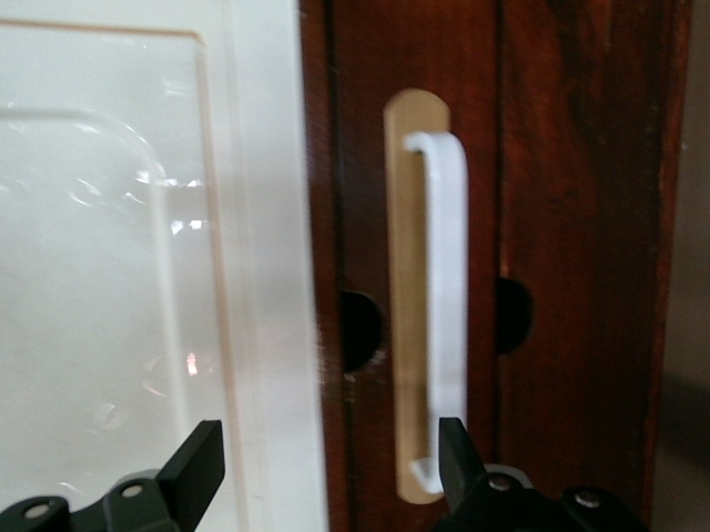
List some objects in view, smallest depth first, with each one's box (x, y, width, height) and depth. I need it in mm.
- white door handle: [404, 132, 64, 361], 169 mm
- white cabinet door: [0, 0, 325, 532], 184 mm
- dark wooden cabinet: [302, 0, 388, 532], 209 mm

